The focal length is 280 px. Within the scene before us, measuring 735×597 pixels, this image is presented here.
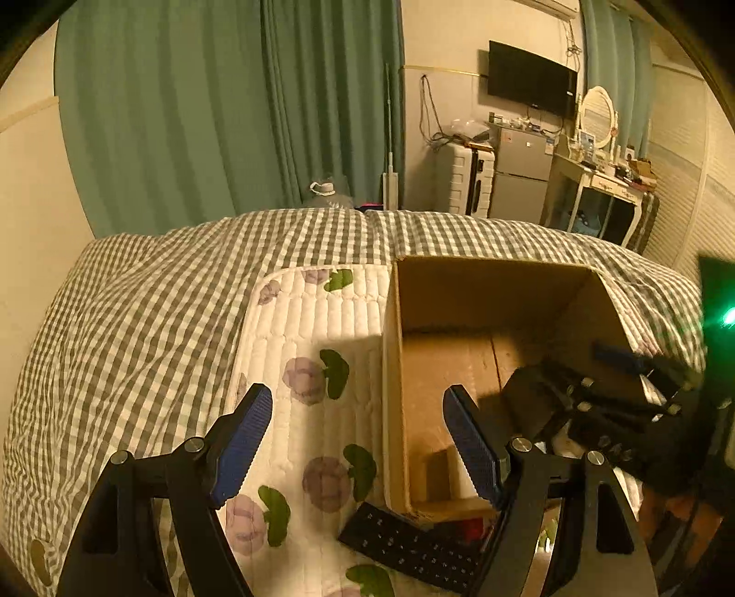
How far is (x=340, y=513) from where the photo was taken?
189 millimetres

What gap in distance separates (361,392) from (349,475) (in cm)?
8.1

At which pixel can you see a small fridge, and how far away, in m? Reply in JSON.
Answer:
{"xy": [524, 175], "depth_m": 1.374}

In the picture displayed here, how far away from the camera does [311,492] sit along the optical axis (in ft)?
0.642

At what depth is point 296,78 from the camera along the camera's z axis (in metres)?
1.420

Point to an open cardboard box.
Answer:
(393,368)

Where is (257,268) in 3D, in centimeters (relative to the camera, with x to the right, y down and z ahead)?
(-12.9, -6.0, 34.9)

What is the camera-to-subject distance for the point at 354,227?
43.3 cm

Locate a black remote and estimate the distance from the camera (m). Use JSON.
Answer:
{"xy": [409, 547], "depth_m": 0.166}

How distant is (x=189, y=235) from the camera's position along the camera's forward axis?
0.442m

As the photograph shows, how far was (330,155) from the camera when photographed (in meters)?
1.825

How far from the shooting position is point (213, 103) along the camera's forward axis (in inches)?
36.39

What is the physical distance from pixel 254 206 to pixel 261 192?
146mm

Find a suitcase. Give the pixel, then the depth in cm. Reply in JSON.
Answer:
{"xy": [469, 179], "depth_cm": 143.0}

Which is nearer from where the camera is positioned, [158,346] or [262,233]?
[158,346]

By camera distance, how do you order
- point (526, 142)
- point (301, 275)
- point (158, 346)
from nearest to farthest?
point (158, 346) < point (301, 275) < point (526, 142)

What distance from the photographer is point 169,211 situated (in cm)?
87.1

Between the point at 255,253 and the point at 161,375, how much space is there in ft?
0.705

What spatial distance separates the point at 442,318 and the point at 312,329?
0.445 ft

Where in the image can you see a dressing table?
[607,184]

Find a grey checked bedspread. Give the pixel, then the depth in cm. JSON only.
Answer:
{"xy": [138, 322], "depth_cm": 24.6}

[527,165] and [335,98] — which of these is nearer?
[527,165]

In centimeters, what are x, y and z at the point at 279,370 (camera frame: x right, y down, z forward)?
(-7.4, 5.3, 25.8)
